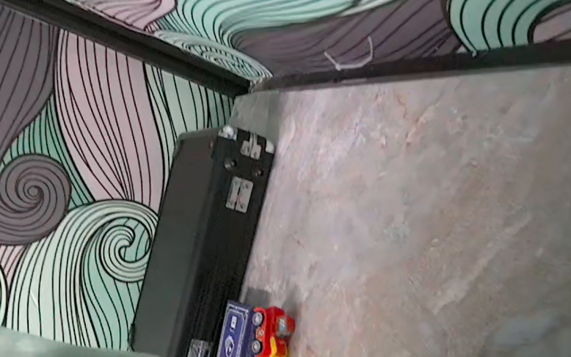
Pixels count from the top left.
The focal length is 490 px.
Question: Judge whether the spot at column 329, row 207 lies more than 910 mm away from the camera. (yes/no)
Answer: No.

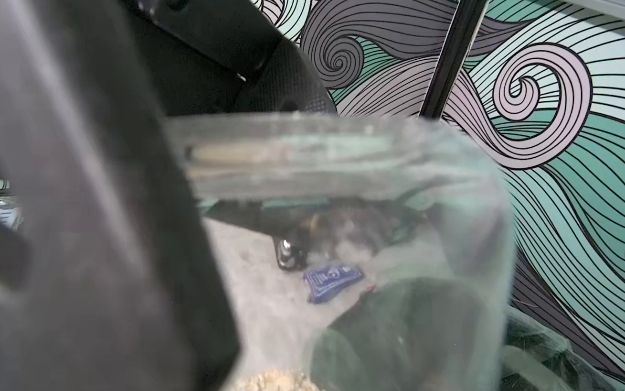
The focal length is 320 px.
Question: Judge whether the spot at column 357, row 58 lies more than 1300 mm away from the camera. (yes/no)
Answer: No.

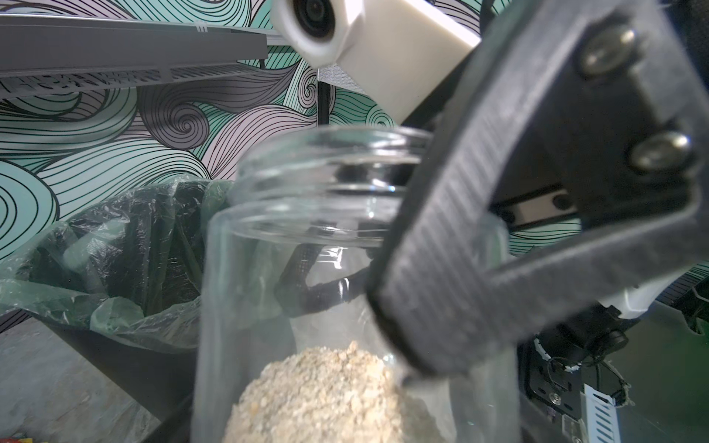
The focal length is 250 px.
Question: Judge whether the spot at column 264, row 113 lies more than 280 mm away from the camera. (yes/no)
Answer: Yes.

